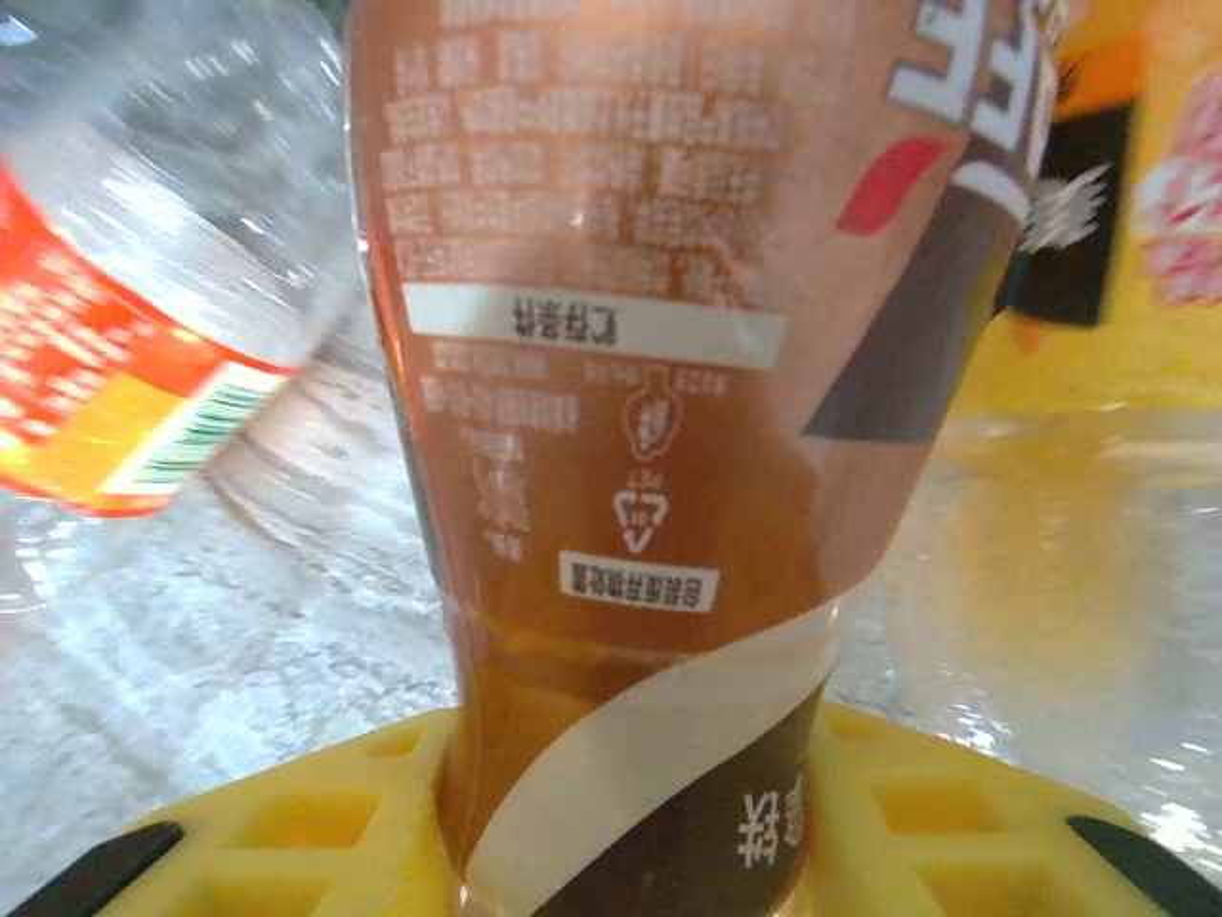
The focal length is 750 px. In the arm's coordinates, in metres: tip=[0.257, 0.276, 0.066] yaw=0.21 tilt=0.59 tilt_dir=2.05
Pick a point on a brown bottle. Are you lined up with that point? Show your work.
Brown bottle: at (631, 383)
Going straight down, the gripper lands at: (622, 741)
Offset right in the image ≈ 0.008 m
Offset up in the image ≈ 0.035 m
Image right, in the arm's axes = (cos(yaw), sin(yaw)) = (cos(0.21), sin(0.21)) = (0.978, 0.208)
Image up, in the arm's axes = (-sin(yaw), cos(yaw)) = (-0.208, 0.978)
Move = offset right × image right + offset up × image up = 0.008 × (0.978, 0.208) + 0.035 × (-0.208, 0.978) = (0.001, 0.036) m
Goal = tip + move = (0.257, 0.276) + (0.001, 0.036) = (0.258, 0.312) m
Length of the move = √(0.001² + 0.036²) = 0.036 m
Lined up (within 0.02 m)? 0.036 ≥ 0.02, so no
